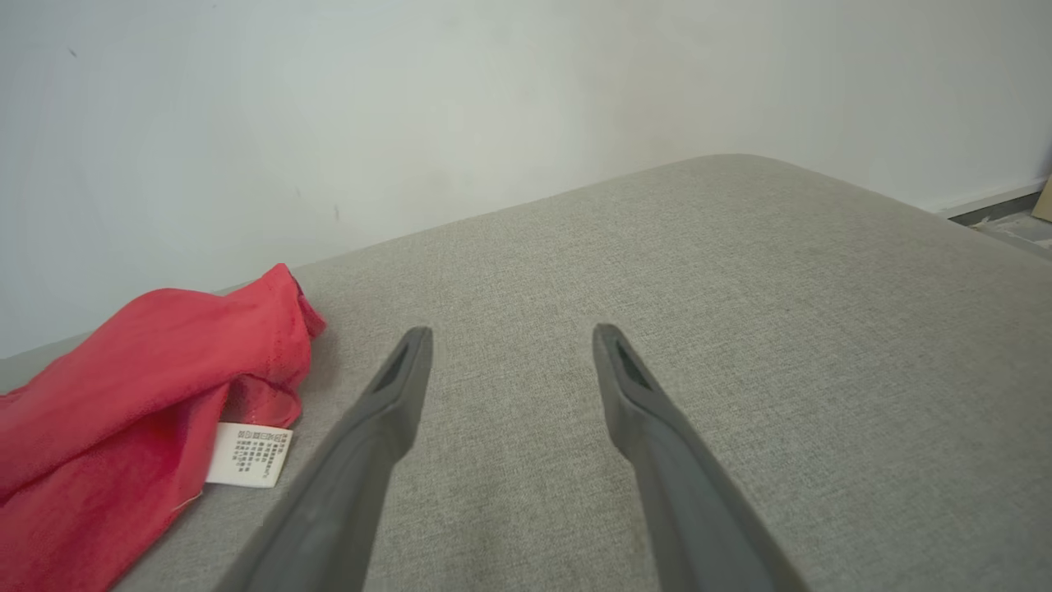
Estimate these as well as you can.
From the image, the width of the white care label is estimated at 3.2 cm.
